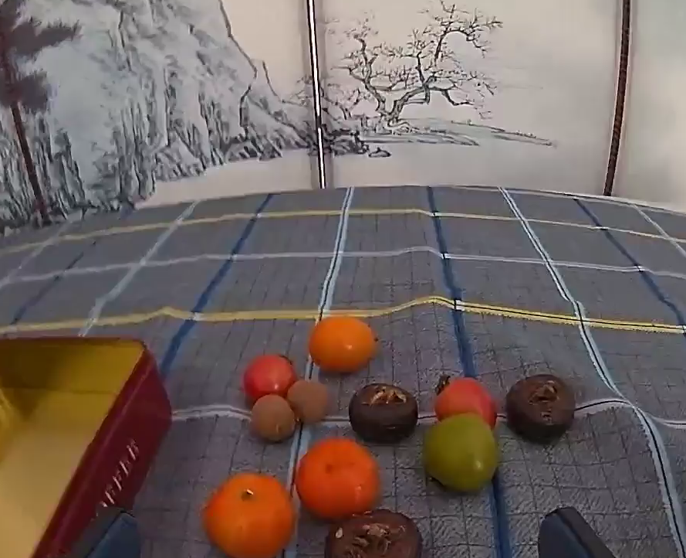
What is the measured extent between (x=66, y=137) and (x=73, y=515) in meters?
0.688

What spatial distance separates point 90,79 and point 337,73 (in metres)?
0.383

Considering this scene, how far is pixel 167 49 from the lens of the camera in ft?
2.070

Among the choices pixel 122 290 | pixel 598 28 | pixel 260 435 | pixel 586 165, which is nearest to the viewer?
pixel 260 435

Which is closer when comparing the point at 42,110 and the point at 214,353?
the point at 214,353

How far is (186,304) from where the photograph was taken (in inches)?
16.37

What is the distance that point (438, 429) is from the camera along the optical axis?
0.222 metres

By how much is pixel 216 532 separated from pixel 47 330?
346 millimetres

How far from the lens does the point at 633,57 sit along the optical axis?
0.639 meters

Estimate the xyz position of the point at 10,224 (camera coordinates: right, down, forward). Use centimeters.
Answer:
(-59.8, -13.1, 71.2)

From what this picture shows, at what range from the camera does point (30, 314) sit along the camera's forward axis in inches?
18.20

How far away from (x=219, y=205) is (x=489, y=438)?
536 mm

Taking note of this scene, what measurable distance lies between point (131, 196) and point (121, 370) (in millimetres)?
548

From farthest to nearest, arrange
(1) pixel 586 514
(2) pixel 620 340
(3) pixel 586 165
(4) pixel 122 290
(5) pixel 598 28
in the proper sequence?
(3) pixel 586 165 > (5) pixel 598 28 > (4) pixel 122 290 > (2) pixel 620 340 > (1) pixel 586 514

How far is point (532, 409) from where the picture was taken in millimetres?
238

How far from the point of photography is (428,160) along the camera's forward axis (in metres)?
0.752

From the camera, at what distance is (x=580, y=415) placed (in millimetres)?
249

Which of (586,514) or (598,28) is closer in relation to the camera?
(586,514)

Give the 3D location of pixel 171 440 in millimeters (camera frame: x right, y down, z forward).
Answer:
(-108, 98, 272)

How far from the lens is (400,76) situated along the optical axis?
2.258ft

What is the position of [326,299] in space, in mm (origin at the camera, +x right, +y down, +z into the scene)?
(-14, 17, 392)

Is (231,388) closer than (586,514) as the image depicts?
No

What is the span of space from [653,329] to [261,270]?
1.147 feet
